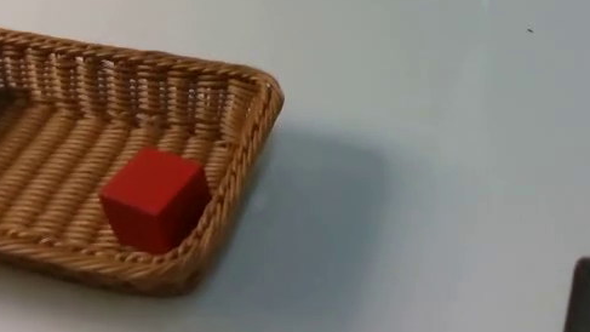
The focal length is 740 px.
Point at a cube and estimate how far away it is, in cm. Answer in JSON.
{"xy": [154, 198], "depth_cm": 47.3}
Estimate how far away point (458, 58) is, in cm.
68.7
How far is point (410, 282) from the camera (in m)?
0.50
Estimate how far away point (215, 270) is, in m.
0.51
